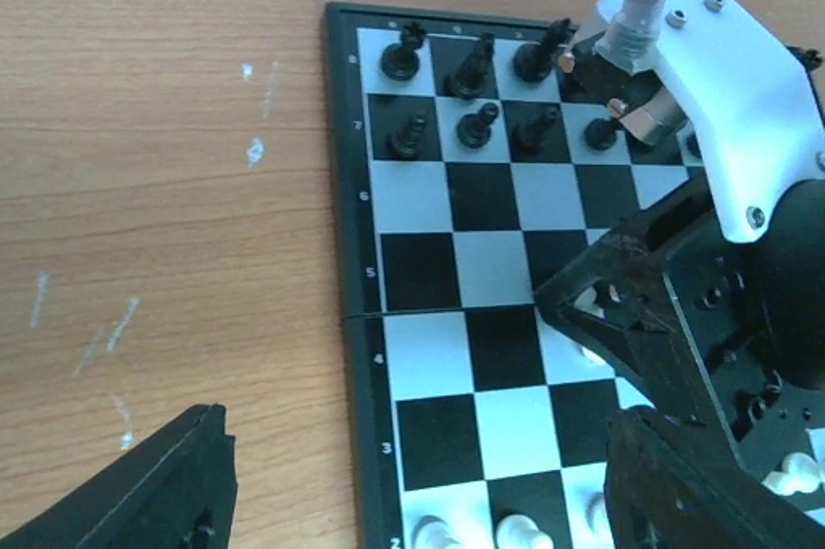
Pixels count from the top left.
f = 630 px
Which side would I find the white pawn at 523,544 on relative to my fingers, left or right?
Right
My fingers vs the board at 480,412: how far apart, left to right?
0.9 inches to the right
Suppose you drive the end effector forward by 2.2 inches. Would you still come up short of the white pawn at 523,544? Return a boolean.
True
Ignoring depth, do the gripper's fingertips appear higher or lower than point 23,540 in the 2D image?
Higher
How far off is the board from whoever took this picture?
9.5 inches
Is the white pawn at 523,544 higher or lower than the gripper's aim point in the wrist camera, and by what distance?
5.0 inches down
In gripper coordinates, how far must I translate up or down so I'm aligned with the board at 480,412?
3.8 inches down
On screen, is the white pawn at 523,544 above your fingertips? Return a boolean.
False
